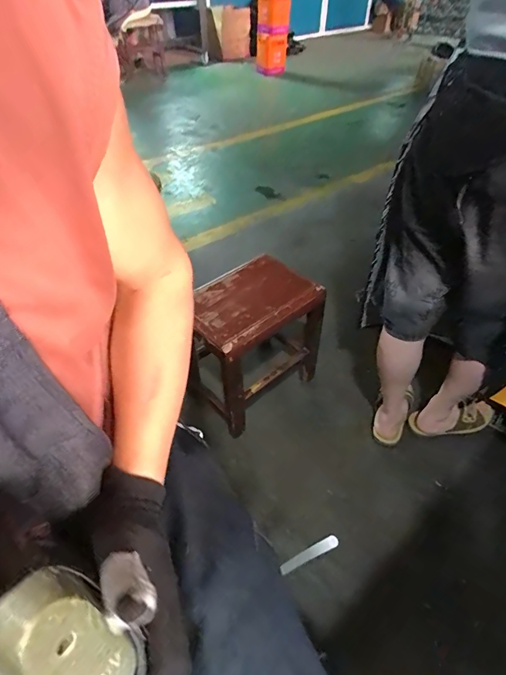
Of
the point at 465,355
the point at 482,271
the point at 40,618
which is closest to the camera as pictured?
the point at 40,618

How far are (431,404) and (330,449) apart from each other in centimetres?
33.4

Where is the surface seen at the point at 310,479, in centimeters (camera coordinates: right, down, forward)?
(17.4, 42.8, 119.2)

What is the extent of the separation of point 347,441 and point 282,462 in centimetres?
22.2

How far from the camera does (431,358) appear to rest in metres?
1.118

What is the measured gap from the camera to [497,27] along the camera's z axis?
0.611m

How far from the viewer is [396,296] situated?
93.6 centimetres

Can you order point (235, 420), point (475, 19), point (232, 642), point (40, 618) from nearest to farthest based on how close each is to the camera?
point (40, 618) → point (232, 642) → point (475, 19) → point (235, 420)

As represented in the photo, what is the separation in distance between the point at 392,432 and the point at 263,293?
0.575m

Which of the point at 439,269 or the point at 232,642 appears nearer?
the point at 232,642

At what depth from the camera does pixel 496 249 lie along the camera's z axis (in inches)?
27.66

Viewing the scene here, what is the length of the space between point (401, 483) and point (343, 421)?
0.824ft

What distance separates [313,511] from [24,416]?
40.82 inches

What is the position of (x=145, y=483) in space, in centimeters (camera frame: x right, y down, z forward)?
(-8.8, 12.0, 32.7)

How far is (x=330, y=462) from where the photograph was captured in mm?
1232

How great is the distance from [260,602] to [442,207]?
0.712 m

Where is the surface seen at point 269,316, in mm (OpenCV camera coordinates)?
(41, -55, 1024)

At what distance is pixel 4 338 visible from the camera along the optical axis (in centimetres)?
20.3

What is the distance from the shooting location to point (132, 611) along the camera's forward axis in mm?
217

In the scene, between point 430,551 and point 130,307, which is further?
point 430,551

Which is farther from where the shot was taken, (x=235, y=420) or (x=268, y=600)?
(x=235, y=420)

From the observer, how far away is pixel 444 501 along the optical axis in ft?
3.685

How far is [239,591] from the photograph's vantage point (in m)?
0.346
